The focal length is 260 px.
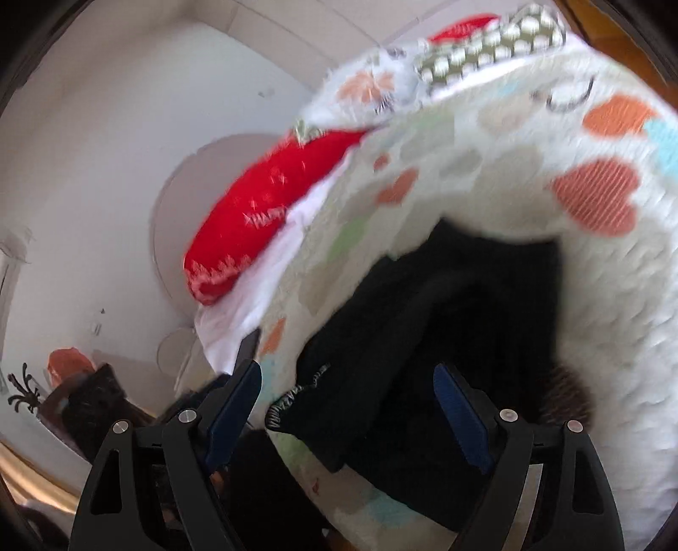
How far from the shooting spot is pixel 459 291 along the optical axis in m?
0.167

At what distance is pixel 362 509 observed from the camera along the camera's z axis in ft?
0.509

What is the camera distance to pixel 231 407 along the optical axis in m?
0.081

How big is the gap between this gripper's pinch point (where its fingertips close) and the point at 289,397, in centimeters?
6.9

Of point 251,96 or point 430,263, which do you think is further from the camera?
point 251,96

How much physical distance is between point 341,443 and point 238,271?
2.996 ft

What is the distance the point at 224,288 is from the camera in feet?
3.284

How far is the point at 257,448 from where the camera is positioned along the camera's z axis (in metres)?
0.312

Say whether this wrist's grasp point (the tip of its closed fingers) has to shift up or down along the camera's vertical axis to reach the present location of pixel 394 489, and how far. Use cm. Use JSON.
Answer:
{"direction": "down", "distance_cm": 9.8}

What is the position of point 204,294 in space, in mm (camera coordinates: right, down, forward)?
(-581, 8, 972)

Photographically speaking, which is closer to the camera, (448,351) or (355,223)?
(448,351)

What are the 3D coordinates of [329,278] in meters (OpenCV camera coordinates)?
(-0.023, -0.022, 0.398)

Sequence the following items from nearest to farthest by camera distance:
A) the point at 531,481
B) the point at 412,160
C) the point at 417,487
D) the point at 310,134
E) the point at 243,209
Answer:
the point at 531,481 < the point at 417,487 < the point at 412,160 < the point at 310,134 < the point at 243,209

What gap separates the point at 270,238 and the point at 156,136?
1.376 m

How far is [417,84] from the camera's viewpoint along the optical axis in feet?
1.815

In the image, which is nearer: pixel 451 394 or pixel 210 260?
pixel 451 394

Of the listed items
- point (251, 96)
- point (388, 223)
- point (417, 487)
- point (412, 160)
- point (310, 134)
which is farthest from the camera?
point (251, 96)

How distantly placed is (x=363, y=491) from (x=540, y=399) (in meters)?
0.148

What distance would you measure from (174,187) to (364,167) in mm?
1438

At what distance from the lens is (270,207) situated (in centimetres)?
81.1

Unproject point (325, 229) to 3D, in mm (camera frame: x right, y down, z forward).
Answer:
(-40, -131, 525)

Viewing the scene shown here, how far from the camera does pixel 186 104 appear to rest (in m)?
1.295

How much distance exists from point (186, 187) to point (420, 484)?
1.829 meters

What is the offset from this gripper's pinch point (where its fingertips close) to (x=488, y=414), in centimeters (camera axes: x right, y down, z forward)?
(4.8, 0.5, -5.6)

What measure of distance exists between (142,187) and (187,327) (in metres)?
0.957

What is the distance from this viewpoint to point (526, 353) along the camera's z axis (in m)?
0.130

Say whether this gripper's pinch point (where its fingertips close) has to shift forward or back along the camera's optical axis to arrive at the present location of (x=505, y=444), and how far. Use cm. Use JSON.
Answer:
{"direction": "back", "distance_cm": 7.1}
